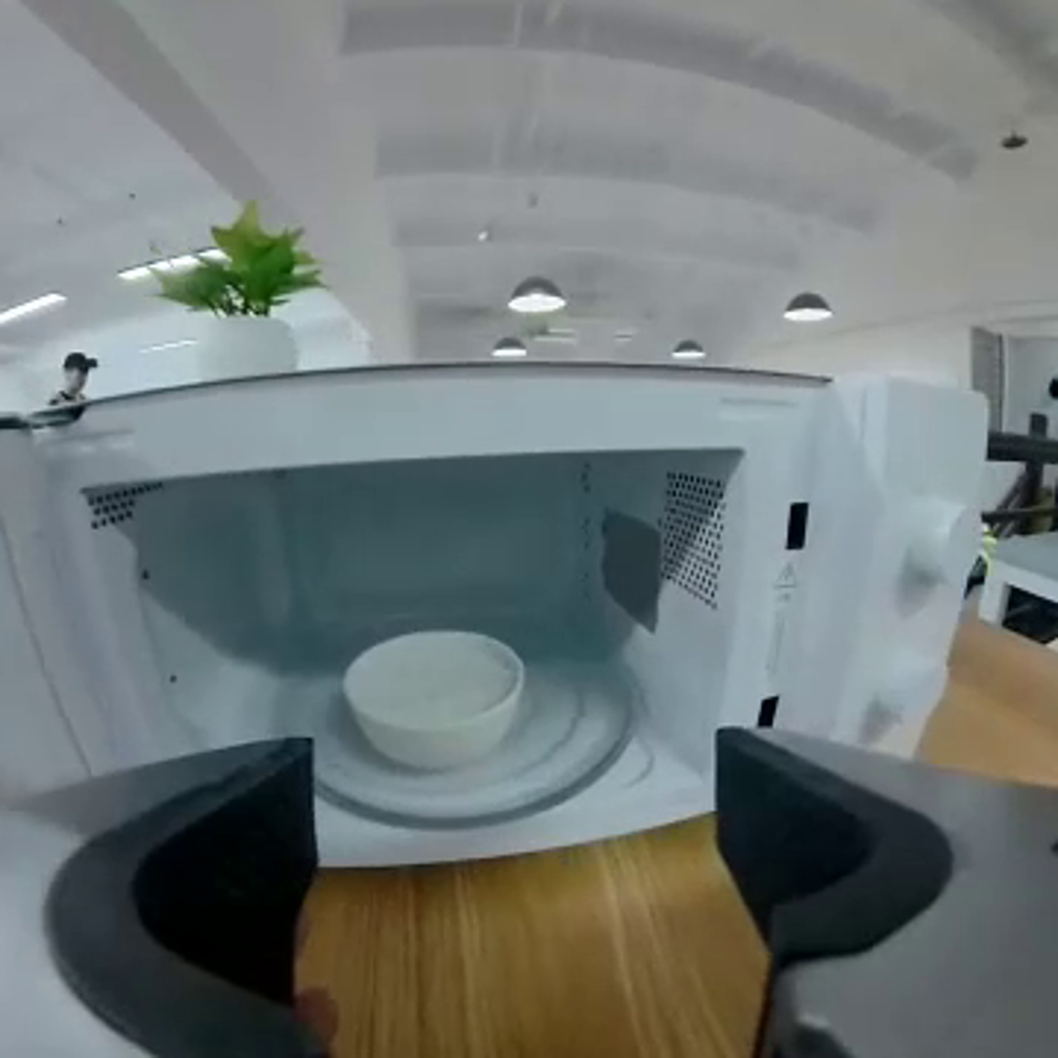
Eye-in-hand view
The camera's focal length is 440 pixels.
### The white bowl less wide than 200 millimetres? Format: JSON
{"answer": true}

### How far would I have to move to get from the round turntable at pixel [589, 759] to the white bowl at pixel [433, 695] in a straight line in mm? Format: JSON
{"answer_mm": 96}

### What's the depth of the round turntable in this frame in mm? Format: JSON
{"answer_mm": 234}

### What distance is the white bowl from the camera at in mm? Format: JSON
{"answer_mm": 233}

